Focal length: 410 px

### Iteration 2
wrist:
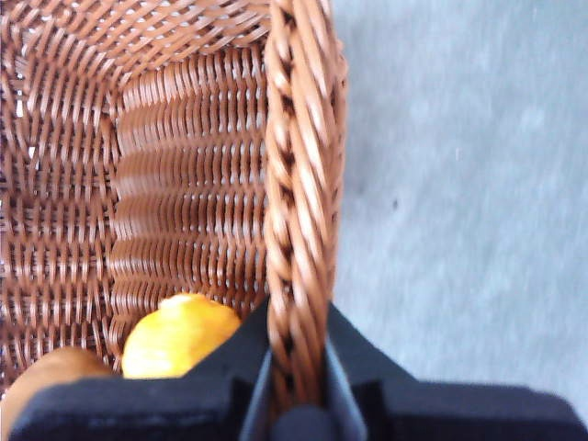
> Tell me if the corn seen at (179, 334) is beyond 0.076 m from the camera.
yes
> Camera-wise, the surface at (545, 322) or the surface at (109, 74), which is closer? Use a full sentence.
In this photo, of the surface at (545, 322) and the surface at (109, 74), the one closer to the camera is the surface at (545, 322).
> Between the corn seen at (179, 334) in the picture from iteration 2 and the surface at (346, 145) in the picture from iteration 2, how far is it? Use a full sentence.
The surface at (346, 145) in the picture from iteration 2 and the corn seen at (179, 334) in the picture from iteration 2 are 0.16 m apart.
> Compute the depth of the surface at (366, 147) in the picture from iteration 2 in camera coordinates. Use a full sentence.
In camera coordinates, the surface at (366, 147) in the picture from iteration 2 has a depth of 0.26 m.

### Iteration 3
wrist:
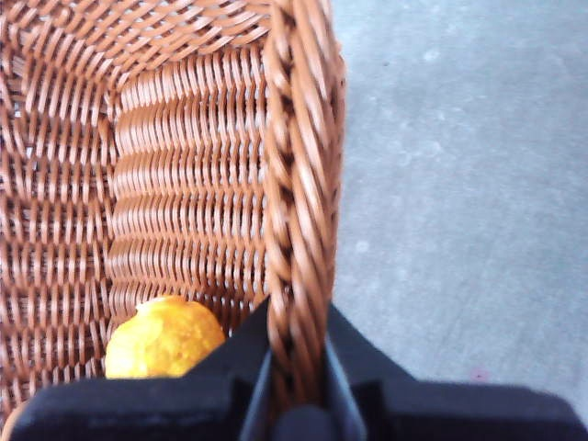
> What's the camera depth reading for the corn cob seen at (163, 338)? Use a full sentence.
Seen from the camera, the corn cob seen at (163, 338) lies at a depth of 0.15 m.
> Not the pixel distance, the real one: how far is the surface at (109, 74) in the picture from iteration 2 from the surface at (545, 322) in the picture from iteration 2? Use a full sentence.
Measured point to point, the surface at (109, 74) in the picture from iteration 2 and the surface at (545, 322) in the picture from iteration 2 are 0.27 m apart.

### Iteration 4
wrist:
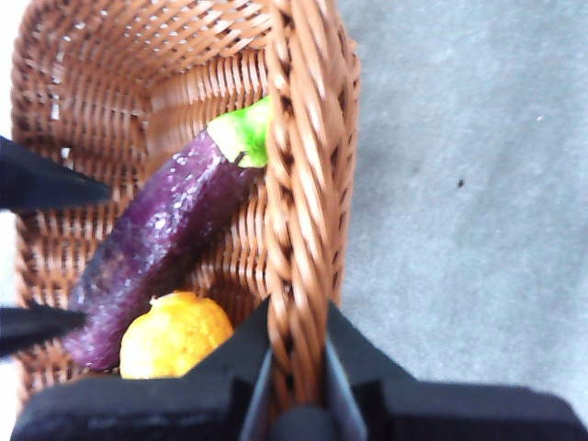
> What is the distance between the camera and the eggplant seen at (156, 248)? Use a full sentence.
In camera coordinates, the eggplant seen at (156, 248) has a depth of 0.18 m.

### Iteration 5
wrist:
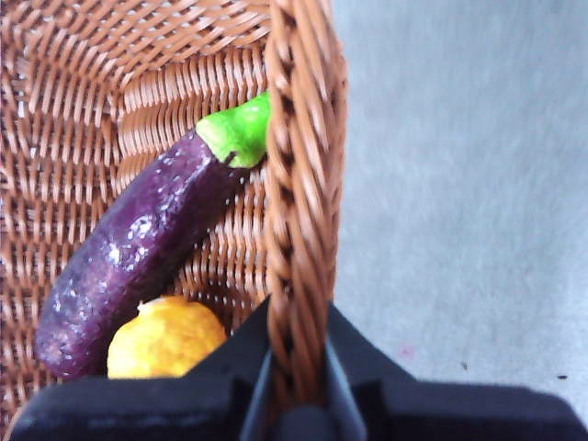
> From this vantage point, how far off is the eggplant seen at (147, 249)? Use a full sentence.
The distance between the lens and the eggplant seen at (147, 249) is 0.18 m.
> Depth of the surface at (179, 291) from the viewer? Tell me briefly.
The surface at (179, 291) sits 0.21 m from the camera.
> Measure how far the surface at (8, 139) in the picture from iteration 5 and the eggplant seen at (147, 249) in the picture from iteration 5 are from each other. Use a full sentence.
The actual distance between the surface at (8, 139) in the picture from iteration 5 and the eggplant seen at (147, 249) in the picture from iteration 5 is close to 0.11 m.
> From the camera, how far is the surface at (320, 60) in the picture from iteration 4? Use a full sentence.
As far as I can tell, the surface at (320, 60) in the picture from iteration 4 is 0.10 m from the camera.

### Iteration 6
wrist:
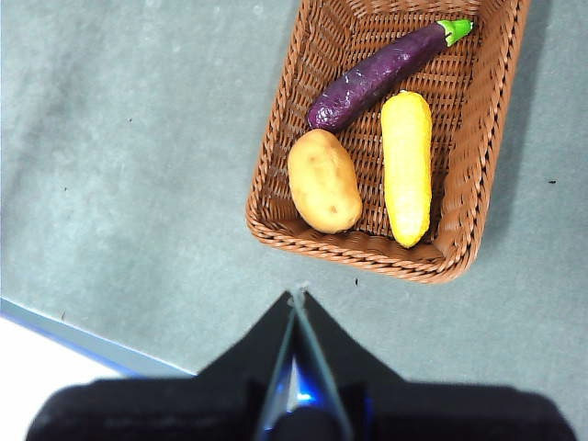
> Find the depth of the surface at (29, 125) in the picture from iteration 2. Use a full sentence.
From where the picture was taken, the surface at (29, 125) in the picture from iteration 2 is about 0.23 m away.

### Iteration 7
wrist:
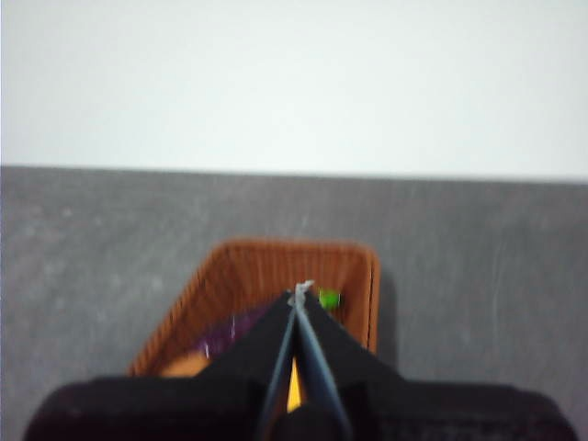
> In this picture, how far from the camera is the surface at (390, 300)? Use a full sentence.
The range from the camera to the surface at (390, 300) is 0.48 m.
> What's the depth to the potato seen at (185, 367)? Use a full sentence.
Along the camera's viewing axis, the potato seen at (185, 367) is 0.33 m out.
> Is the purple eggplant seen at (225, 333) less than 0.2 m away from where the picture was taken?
no
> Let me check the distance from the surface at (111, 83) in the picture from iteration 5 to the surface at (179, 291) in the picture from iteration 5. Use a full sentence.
The vector from the surface at (111, 83) in the picture from iteration 5 to the surface at (179, 291) in the picture from iteration 5 has a length of 0.13 m.
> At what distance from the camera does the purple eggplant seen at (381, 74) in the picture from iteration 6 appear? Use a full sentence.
Looking through the camera, the purple eggplant seen at (381, 74) in the picture from iteration 6 is about 0.36 m away.
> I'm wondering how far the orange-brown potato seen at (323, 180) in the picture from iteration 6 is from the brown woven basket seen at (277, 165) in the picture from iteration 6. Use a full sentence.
The brown woven basket seen at (277, 165) in the picture from iteration 6 and the orange-brown potato seen at (323, 180) in the picture from iteration 6 sit about 0.06 m from each other.
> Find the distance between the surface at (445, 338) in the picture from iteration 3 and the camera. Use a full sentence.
Looking through the camera, the surface at (445, 338) in the picture from iteration 3 is about 0.30 m away.
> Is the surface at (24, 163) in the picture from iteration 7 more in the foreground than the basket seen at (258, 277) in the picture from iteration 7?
no
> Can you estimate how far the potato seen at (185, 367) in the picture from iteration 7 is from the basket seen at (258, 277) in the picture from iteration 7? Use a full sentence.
distance from the basket seen at (258, 277) in the picture from iteration 7 to the potato seen at (185, 367) in the picture from iteration 7 is roughly 0.18 m
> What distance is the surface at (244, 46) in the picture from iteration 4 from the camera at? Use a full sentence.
The distance from the camera to the surface at (244, 46) in the picture from iteration 4 comes out to 0.20 m.
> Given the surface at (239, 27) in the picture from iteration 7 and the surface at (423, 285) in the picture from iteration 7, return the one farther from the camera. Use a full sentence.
Ranking the surface at (239, 27) in the picture from iteration 7 and the surface at (423, 285) in the picture from iteration 7 by depth, the farther comes out as the surface at (239, 27) in the picture from iteration 7.
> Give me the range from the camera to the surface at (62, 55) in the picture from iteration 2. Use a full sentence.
The surface at (62, 55) in the picture from iteration 2 is at a depth of 0.23 m.
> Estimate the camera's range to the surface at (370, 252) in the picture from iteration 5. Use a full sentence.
The surface at (370, 252) in the picture from iteration 5 has a depth from the camera of 0.30 m.
